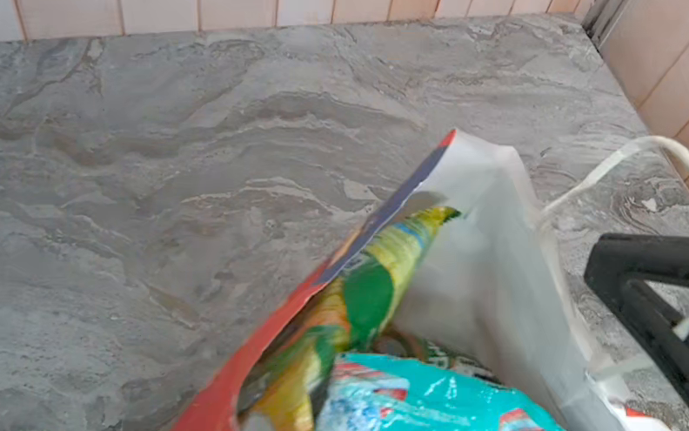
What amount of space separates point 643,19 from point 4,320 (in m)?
0.782

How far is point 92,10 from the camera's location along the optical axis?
618mm

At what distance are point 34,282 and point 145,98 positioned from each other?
7.17 inches

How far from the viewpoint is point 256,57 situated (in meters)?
0.661

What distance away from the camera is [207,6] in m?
0.648

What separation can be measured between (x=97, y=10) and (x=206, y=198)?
206 mm

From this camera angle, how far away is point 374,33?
711mm

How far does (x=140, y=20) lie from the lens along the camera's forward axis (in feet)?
2.104

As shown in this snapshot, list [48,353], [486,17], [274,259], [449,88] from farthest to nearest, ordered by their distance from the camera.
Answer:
[486,17] > [449,88] > [274,259] > [48,353]

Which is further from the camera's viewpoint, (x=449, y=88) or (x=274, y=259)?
(x=449, y=88)

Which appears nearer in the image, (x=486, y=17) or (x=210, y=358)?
(x=210, y=358)

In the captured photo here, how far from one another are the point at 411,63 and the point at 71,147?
34.6 centimetres

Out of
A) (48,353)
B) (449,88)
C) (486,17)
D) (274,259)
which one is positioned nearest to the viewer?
(48,353)

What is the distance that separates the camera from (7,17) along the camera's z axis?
60.5 centimetres

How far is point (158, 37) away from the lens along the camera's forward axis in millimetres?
654

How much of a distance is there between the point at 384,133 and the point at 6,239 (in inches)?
12.84

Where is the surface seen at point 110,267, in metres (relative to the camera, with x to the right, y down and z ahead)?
(-0.174, 0.035, 0.532)

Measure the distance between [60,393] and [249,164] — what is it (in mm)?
220

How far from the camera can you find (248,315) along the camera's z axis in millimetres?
526

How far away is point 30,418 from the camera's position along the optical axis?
0.476 m

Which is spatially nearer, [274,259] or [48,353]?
[48,353]

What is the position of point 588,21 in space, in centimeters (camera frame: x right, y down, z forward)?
(37.4, -28.0, 82.4)

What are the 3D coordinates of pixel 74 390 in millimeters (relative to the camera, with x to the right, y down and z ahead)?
(-179, 111, 487)
